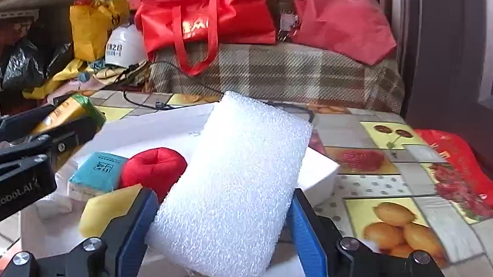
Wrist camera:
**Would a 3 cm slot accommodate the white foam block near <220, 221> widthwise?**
No

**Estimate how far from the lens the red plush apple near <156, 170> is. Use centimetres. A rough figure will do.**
Approximately 23 cm

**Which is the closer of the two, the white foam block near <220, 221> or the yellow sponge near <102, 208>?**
The white foam block

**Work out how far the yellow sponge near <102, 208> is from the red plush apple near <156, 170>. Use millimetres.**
Approximately 61 mm

